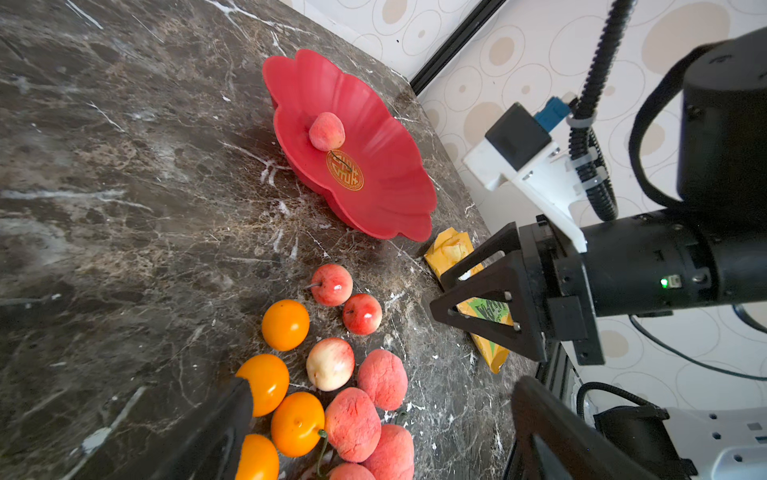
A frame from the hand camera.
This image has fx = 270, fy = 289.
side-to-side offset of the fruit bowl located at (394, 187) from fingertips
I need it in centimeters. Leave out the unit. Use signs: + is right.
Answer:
2.1
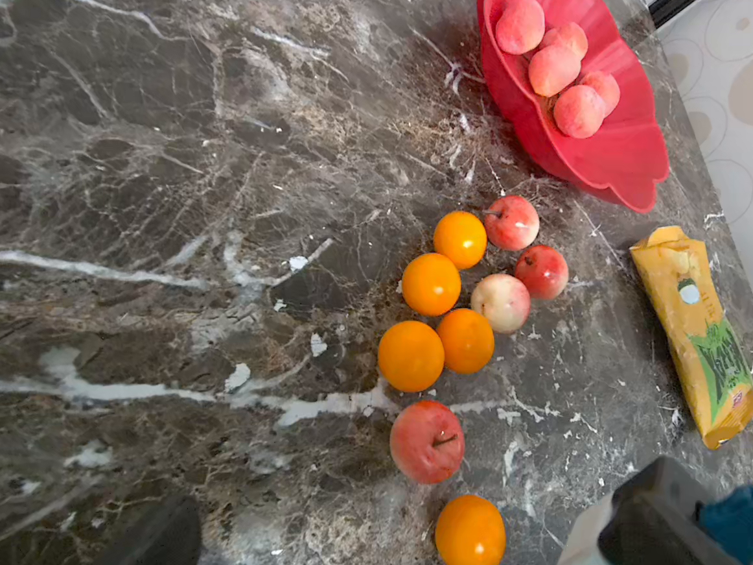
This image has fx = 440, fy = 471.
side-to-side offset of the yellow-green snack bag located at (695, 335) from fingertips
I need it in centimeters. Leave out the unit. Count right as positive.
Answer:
26.9
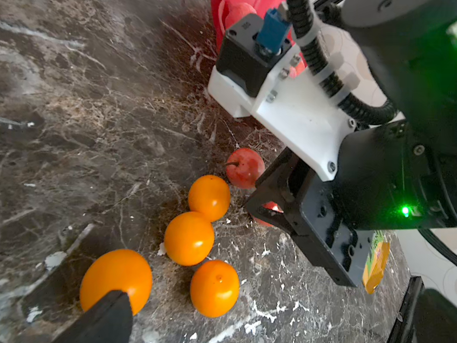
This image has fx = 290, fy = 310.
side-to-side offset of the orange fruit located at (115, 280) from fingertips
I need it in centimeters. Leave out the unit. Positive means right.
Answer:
-7.6
